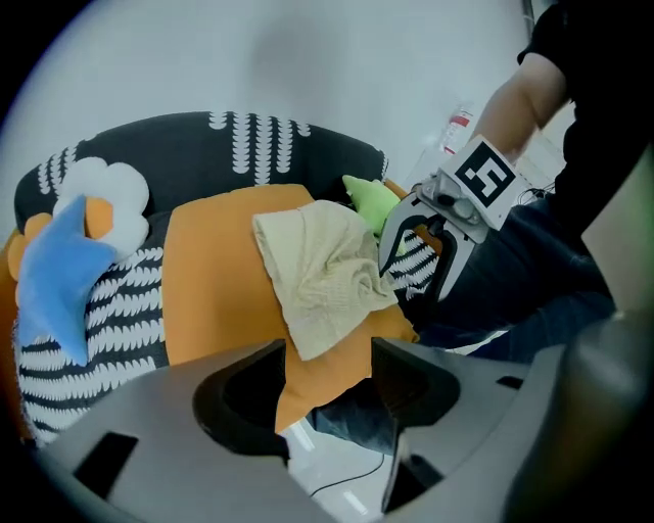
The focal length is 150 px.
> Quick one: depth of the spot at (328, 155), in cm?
51.0
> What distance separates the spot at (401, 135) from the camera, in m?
0.637
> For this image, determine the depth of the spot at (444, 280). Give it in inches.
6.2
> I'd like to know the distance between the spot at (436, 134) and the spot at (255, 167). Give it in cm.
113.3
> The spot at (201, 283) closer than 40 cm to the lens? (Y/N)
Y
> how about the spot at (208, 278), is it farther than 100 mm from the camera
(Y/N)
Y
